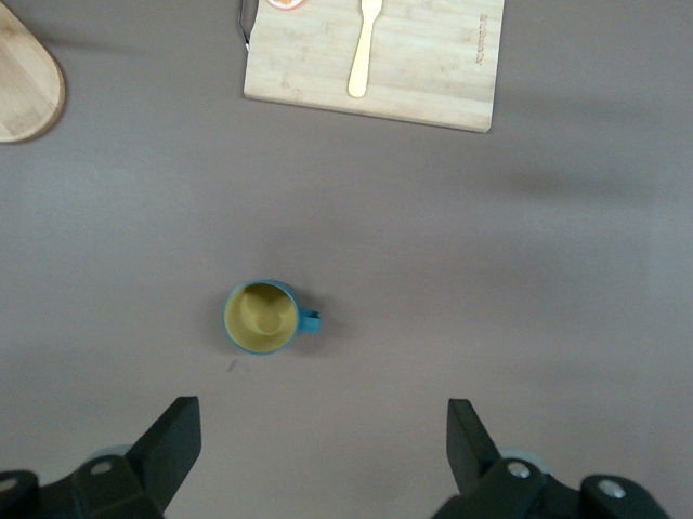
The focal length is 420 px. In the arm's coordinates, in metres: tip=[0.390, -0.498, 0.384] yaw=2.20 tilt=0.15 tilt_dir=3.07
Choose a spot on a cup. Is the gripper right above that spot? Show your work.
Cup: pixel (263, 314)
Going straight down, the gripper lands at: (315, 326)
Offset right in the picture ~ -0.065 m
Offset up in the picture ~ 0.010 m
Picture right, in the arm's axes = (cos(yaw), sin(yaw)) = (cos(2.20), sin(2.20)) = (-0.589, 0.808)
Picture up, in the arm's axes = (-sin(yaw), cos(yaw)) = (-0.808, -0.589)
Move = offset right * picture right + offset up * picture up = -0.065 * (-0.589, 0.808) + 0.010 * (-0.808, -0.589) = (0.030, -0.058) m
New position = tip + move = (0.390, -0.498) + (0.030, -0.058) = (0.420, -0.556) m
Length of the move = sqrt(0.030**2 + (-0.058)**2) = 0.065 m
Lined up (within 0.02 m)? 0.065 >= 0.02, so no
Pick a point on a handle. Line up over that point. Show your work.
Handle: pixel (309, 318)
Going straight down, the gripper lands at: (315, 326)
Offset right in the picture ~ -0.007 m
Offset up in the picture ~ 0.009 m
Picture right, in the arm's axes = (cos(yaw), sin(yaw)) = (cos(2.20), sin(2.20)) = (-0.589, 0.808)
Picture up, in the arm's axes = (-sin(yaw), cos(yaw)) = (-0.808, -0.589)
Move = offset right * picture right + offset up * picture up = -0.007 * (-0.589, 0.808) + 0.009 * (-0.808, -0.589) = (-0.003, -0.011) m
New position = tip + move = (0.390, -0.498) + (-0.003, -0.011) = (0.387, -0.509) m
Length of the move = sqrt((-0.003)**2 + (-0.011)**2) = 0.011 m
Already lined up (within 0.02 m)? 0.011 < 0.02, so yes
